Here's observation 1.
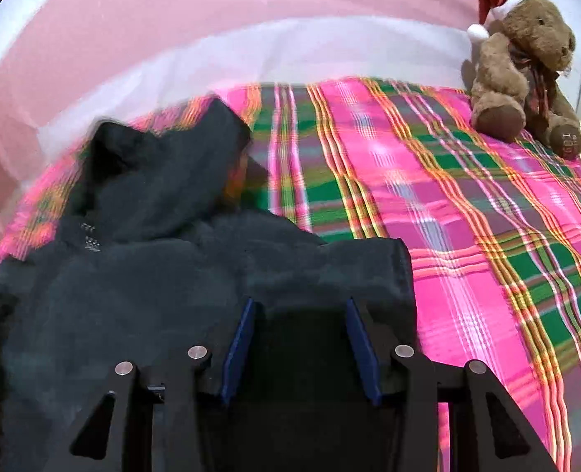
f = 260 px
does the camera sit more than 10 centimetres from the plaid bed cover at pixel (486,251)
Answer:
yes
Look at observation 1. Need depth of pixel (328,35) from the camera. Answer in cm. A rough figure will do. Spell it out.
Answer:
forty-four centimetres
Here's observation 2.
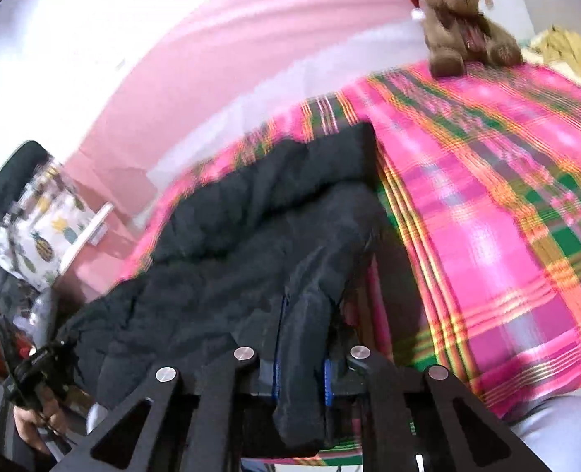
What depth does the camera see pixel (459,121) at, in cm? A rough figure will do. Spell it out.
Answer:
thirty-six centimetres
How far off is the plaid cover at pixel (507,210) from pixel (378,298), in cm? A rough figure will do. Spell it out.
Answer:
seventeen centimetres
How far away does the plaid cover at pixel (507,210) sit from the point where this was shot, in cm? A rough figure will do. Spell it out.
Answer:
twenty centimetres
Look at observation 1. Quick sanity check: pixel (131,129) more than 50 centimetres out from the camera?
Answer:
no
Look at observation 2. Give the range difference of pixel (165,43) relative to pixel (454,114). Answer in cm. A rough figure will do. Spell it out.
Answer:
thirty-three centimetres
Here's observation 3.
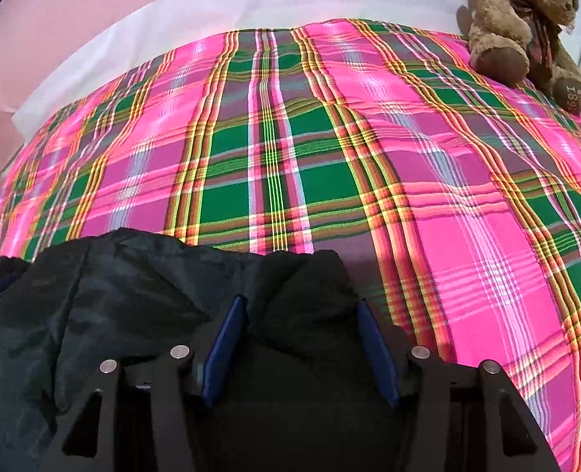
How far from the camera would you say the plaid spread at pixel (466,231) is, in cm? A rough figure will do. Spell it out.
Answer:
fourteen centimetres
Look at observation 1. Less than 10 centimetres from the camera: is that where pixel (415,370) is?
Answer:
yes
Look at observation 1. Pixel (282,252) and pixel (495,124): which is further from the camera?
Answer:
pixel (495,124)
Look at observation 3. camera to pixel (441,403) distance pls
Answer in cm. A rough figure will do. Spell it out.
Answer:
five centimetres
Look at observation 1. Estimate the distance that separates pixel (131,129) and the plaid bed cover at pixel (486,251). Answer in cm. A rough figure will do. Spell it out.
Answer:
forty-nine centimetres
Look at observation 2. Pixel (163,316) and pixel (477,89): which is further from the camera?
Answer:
pixel (477,89)
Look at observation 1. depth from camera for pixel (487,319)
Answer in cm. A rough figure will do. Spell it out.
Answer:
fifteen centimetres
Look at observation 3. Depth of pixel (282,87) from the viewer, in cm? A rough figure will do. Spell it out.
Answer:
twenty-six centimetres
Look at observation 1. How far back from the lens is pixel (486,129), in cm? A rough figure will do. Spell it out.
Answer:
thirty-three centimetres
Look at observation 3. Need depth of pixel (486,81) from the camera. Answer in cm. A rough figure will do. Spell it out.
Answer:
twenty-six centimetres
